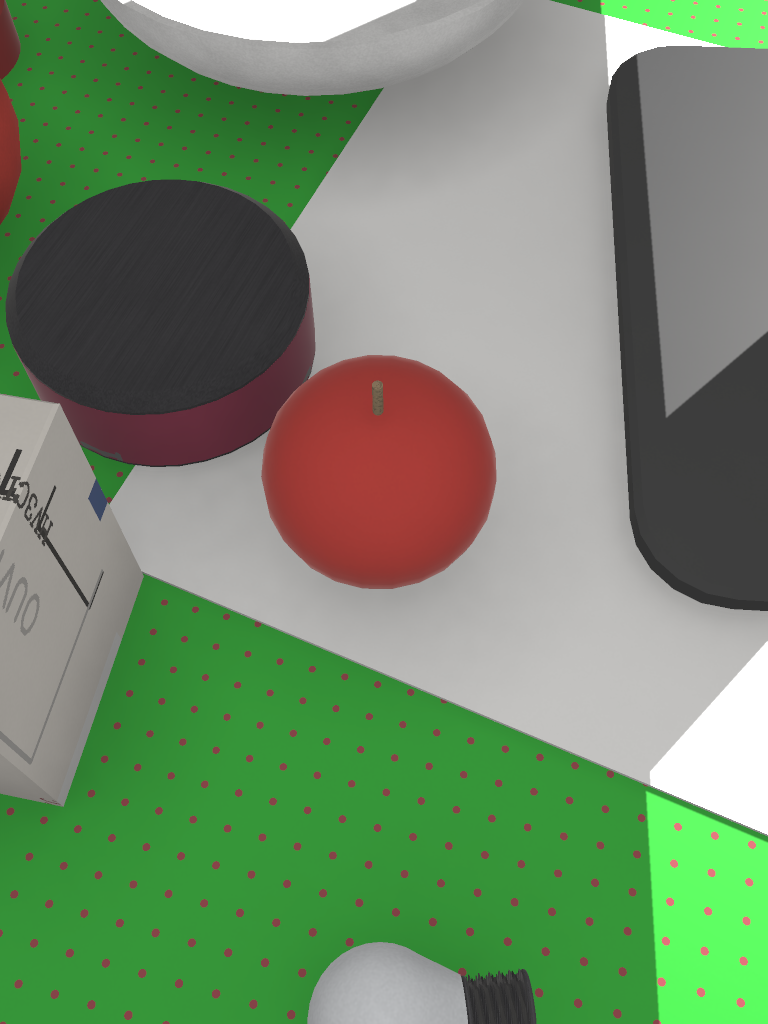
[INFO] the point at (395, 11)–the can at pixel (164, 320) distance: 18.9 cm
[INFO] closer to camera (the point at (211, 177) vs the can at pixel (164, 320)): the can at pixel (164, 320)
[INFO] the point at (158, 176) depth (from camera): 35.5 cm
[INFO] lens-to-point at (433, 425) distance: 23.9 cm
[INFO] the point at (395, 11) distance from viewpoint: 39.0 cm
[INFO] farther object (the point at (221, 22) | the point at (187, 256)): the point at (221, 22)
